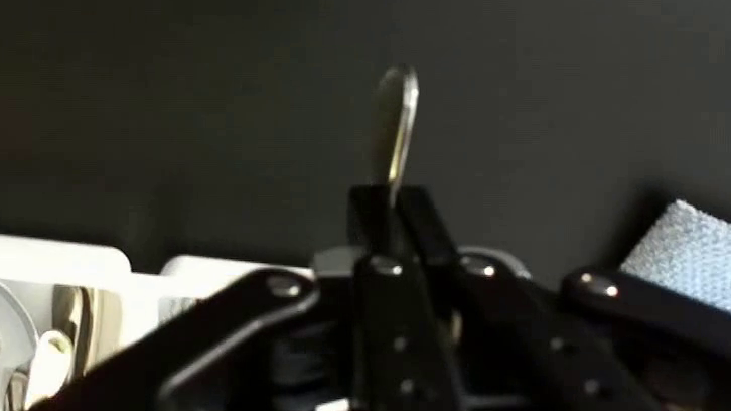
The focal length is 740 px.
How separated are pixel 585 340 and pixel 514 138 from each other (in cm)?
23.6

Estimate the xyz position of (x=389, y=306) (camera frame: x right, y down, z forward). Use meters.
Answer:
(0.003, 0.015, 0.115)

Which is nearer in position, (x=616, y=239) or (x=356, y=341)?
(x=356, y=341)

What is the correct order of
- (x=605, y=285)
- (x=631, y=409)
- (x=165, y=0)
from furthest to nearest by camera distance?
(x=165, y=0), (x=605, y=285), (x=631, y=409)

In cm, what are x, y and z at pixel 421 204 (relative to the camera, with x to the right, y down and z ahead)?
(1.2, 0.0, 16.2)

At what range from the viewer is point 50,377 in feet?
1.054

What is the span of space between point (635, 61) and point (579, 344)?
0.250m

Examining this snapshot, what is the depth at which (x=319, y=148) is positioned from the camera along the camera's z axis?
320mm

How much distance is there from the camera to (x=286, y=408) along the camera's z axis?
4.90 inches

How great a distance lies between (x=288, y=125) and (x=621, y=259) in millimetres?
172

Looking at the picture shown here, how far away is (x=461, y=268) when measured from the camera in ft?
0.439

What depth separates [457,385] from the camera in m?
0.095

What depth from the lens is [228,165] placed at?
1.038ft

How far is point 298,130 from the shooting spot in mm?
315

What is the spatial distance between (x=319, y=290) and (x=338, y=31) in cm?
19.1

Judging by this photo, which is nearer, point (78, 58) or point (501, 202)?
point (78, 58)

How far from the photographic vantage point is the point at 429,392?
9.2 centimetres

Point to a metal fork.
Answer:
[396,125]
